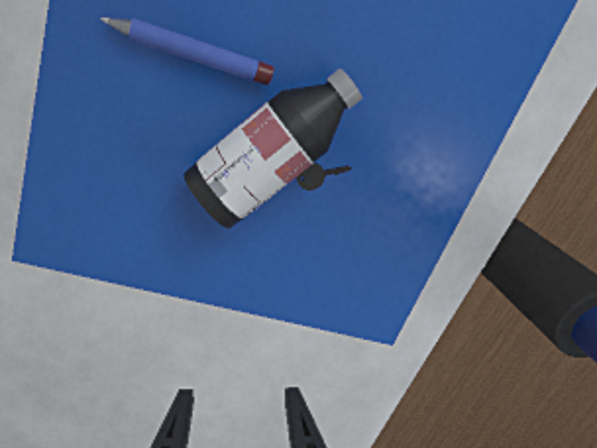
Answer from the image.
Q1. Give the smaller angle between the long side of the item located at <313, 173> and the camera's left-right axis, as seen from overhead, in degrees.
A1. 26°

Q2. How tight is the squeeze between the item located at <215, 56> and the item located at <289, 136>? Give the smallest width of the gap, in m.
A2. 0.011 m

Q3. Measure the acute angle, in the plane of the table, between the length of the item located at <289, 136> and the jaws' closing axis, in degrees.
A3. 39°

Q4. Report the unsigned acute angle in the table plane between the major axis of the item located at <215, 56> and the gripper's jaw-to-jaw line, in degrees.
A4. 18°

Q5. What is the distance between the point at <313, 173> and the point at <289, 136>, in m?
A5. 0.083 m

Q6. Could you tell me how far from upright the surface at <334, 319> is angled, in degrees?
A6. 90°

